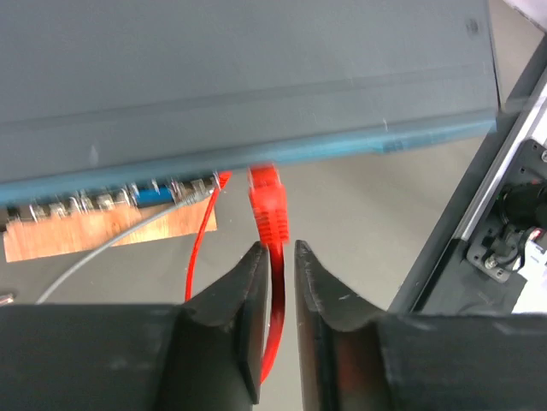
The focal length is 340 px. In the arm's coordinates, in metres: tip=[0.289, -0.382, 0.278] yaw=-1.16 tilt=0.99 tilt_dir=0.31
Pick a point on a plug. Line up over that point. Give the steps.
Plug: at (269, 205)
Spot straight below the gripper: (280, 249)
Error right in the picture ≈ -0.008 m
Error up in the picture ≈ 0.018 m
Picture right, in the arm's axes = (cos(yaw), sin(yaw)) = (cos(-1.16), sin(-1.16)) = (0.399, -0.917)
Picture up, in the arm's axes = (-sin(yaw), cos(yaw)) = (0.917, 0.399)
Move = error right · picture right + error up · picture up = -0.008 · (0.399, -0.917) + 0.018 · (0.917, 0.399) = (0.013, 0.015) m
Goal = tip + move = (0.289, -0.382) + (0.013, 0.015) = (0.302, -0.367) m
Length of the move = √(0.013² + 0.015²) = 0.01985 m
Lined up before the move (within 0.02 m)? 0.01985 < 0.02, so yes
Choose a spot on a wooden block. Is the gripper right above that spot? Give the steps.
Wooden block: at (102, 231)
Spot straight below the gripper: (280, 249)
Error right in the picture ≈ -0.162 m
Error up in the picture ≈ 0.015 m
Picture right, in the arm's axes = (cos(yaw), sin(yaw)) = (cos(-1.16), sin(-1.16)) = (0.399, -0.917)
Picture up, in the arm's axes = (-sin(yaw), cos(yaw)) = (0.917, 0.399)
Move = error right · picture right + error up · picture up = -0.162 · (0.399, -0.917) + 0.015 · (0.917, 0.399) = (-0.051, 0.155) m
Goal = tip + move = (0.289, -0.382) + (-0.051, 0.155) = (0.238, -0.227) m
Length of the move = √((-0.051)² + 0.155²) = 0.163 m
Lined up (within 0.02 m)? 0.163 ≥ 0.02, so no
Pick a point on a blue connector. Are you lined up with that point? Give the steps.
Blue connector: at (154, 194)
Spot straight below the gripper: (280, 249)
Error right in the picture ≈ -0.046 m
Error up in the picture ≈ 0.019 m
Picture right, in the arm's axes = (cos(yaw), sin(yaw)) = (cos(-1.16), sin(-1.16)) = (0.399, -0.917)
Picture up, in the arm's axes = (-sin(yaw), cos(yaw)) = (0.917, 0.399)
Move = error right · picture right + error up · picture up = -0.046 · (0.399, -0.917) + 0.019 · (0.917, 0.399) = (-0.001, 0.050) m
Goal = tip + move = (0.289, -0.382) + (-0.001, 0.050) = (0.288, -0.332) m
Length of the move = √((-0.001)² + 0.050²) = 0.050 m
Lined up (within 0.02 m)? 0.050 ≥ 0.02, so no
